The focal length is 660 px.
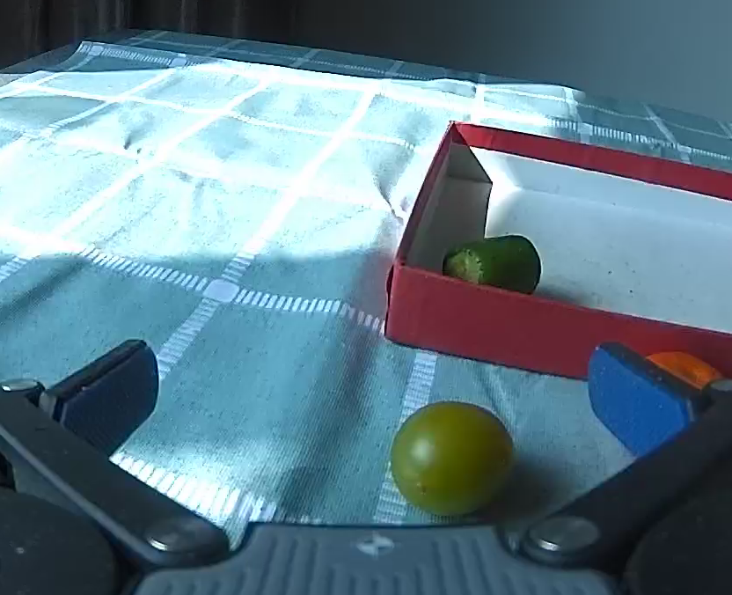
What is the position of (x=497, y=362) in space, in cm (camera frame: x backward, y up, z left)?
(-24.6, -2.5, -5.0)

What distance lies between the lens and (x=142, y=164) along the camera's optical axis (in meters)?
0.363

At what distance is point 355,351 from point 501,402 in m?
0.057

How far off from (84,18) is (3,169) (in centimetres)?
59.5

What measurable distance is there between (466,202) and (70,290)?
219 millimetres

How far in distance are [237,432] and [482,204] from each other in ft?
0.716

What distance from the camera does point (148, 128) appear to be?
16.19 inches

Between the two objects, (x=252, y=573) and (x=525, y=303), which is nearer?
(x=252, y=573)

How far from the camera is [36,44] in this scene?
0.799 meters

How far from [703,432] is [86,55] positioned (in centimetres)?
62.5

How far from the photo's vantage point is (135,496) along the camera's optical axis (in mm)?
72

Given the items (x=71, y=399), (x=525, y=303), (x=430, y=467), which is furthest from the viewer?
(x=525, y=303)

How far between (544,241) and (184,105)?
0.939 feet

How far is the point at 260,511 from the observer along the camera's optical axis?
0.177 meters

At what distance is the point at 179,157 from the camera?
380 millimetres

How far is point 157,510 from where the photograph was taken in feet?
0.229

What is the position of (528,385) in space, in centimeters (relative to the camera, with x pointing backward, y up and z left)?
(-24.1, -3.4, -6.0)

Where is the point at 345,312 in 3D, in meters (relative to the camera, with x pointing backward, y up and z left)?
(-0.263, -0.006, 0.008)

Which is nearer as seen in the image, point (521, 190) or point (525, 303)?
point (525, 303)

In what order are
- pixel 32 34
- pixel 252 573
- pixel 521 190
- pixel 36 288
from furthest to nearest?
pixel 32 34, pixel 521 190, pixel 36 288, pixel 252 573

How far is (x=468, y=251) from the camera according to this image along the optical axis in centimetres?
25.9

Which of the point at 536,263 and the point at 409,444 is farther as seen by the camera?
the point at 536,263

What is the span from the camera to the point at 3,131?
1.245 ft
